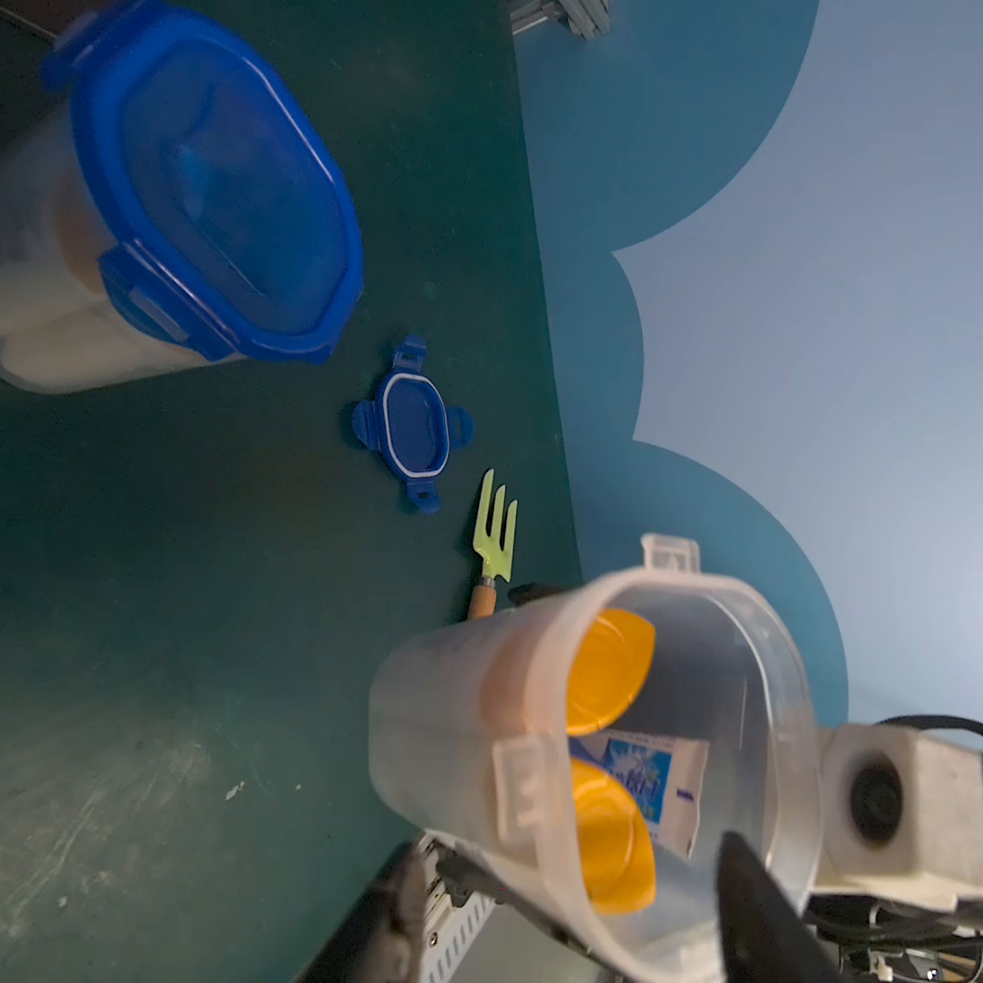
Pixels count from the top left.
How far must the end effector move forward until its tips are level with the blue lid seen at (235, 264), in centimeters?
11.6

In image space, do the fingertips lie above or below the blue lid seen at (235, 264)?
below

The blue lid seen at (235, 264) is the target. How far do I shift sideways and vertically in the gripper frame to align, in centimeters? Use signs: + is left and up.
9.8, 8.2

